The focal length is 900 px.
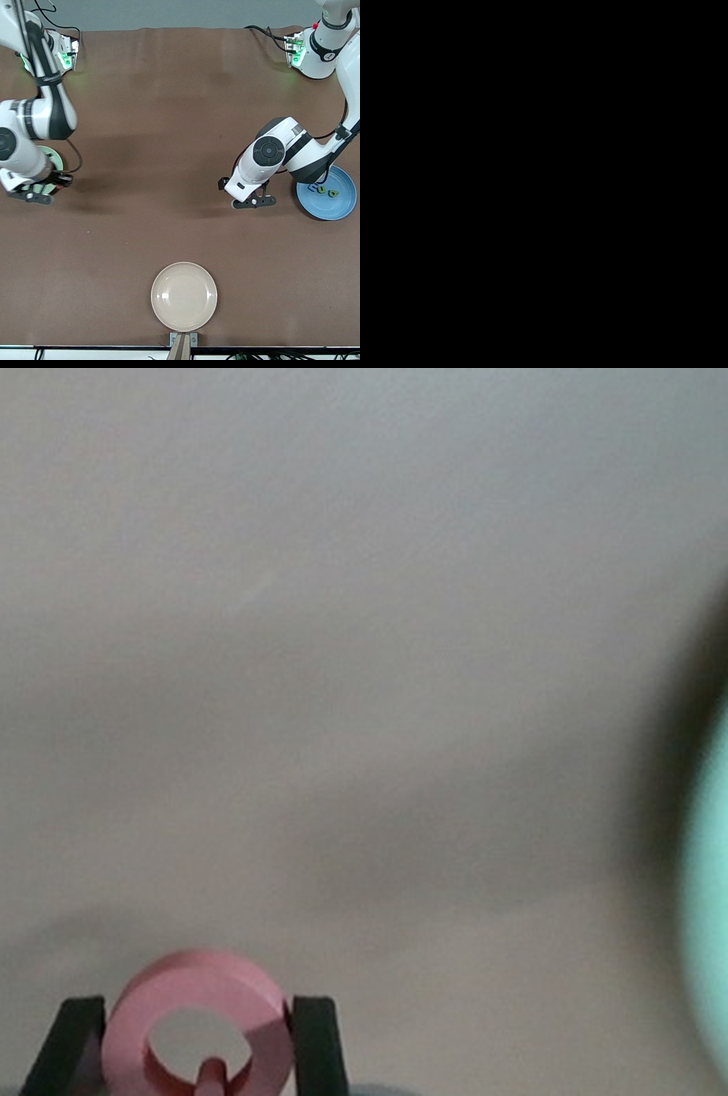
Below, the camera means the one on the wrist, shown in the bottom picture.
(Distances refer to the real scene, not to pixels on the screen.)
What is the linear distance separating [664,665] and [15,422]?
161 mm

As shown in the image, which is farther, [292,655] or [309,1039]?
[292,655]

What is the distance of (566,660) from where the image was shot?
0.220 m

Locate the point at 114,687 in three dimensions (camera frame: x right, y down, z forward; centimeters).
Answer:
(-5.8, -1.0, 20.4)

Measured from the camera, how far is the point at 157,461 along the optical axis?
0.638 ft

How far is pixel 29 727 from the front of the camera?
0.203 metres

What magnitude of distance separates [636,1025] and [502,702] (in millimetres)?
96

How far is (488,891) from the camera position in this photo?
23.0 cm

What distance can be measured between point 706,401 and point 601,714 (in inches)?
2.94

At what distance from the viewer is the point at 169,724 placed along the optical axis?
0.682ft

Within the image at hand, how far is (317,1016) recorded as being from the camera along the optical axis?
0.149 meters

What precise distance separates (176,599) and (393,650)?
0.052 m

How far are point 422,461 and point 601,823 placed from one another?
99 mm

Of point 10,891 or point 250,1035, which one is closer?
point 250,1035

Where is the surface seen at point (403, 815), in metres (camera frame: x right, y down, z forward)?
(0.009, 0.020, 0.222)

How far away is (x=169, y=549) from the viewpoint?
0.199 m

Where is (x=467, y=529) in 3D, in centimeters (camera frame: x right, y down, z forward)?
(2.3, -4.7, 20.9)

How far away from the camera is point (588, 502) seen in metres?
0.212

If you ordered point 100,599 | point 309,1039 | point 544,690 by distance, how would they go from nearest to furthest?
point 309,1039 → point 100,599 → point 544,690

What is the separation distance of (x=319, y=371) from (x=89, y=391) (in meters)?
0.051

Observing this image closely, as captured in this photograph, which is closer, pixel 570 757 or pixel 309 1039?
pixel 309 1039

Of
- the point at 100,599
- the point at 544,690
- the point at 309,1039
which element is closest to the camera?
the point at 309,1039

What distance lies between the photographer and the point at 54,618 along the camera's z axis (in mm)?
198
